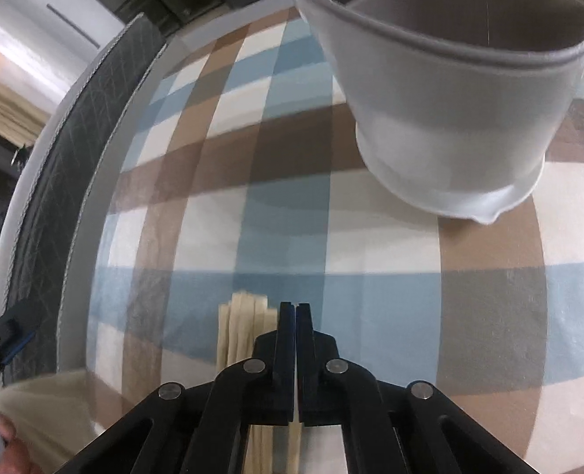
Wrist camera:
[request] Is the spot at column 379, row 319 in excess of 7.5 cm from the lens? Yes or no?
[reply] yes
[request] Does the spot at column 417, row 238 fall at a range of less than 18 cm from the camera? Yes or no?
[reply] yes
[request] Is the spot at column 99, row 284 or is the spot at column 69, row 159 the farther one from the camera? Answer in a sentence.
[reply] Given the spot at column 99, row 284 and the spot at column 69, row 159, the farther one from the lens is the spot at column 69, row 159.
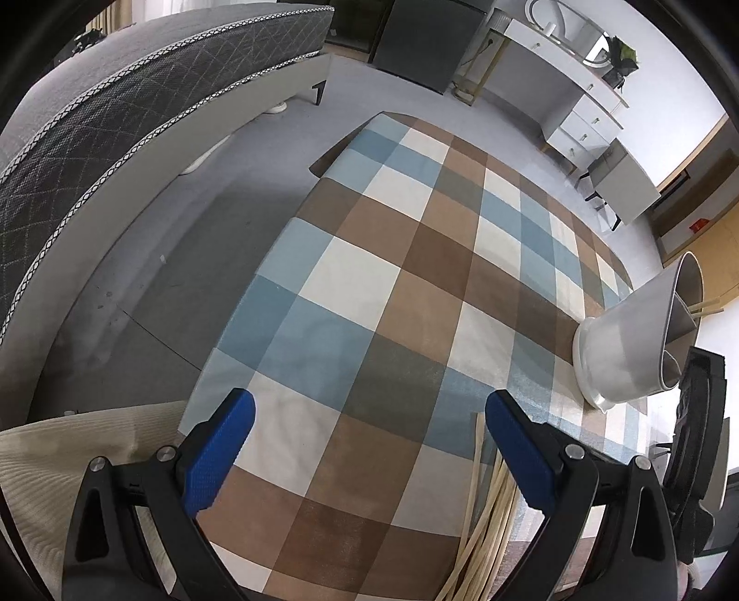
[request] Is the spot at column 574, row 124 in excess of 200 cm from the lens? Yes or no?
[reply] no
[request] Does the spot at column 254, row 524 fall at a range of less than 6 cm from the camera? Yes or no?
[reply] no
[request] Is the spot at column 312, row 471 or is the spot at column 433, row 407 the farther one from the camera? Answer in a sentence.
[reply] Given the spot at column 312, row 471 and the spot at column 433, row 407, the farther one from the lens is the spot at column 433, row 407.
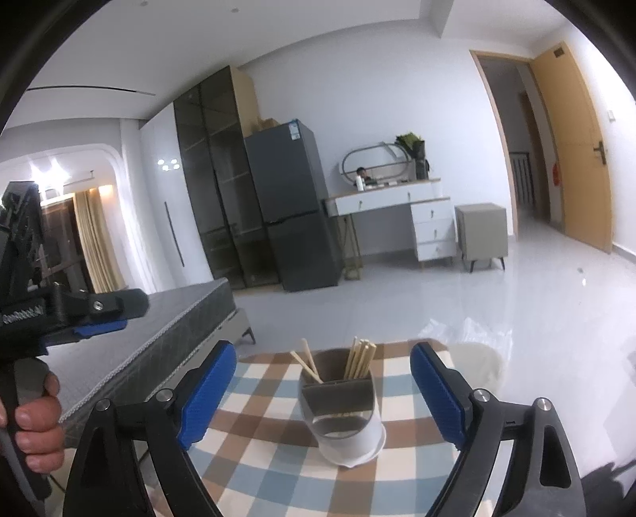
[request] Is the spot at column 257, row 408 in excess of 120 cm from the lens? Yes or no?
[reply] no
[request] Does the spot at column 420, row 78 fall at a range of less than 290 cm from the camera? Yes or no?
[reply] yes
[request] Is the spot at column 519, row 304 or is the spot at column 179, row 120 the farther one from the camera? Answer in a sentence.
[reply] Given the spot at column 519, row 304 and the spot at column 179, row 120, the farther one from the lens is the spot at column 179, row 120.
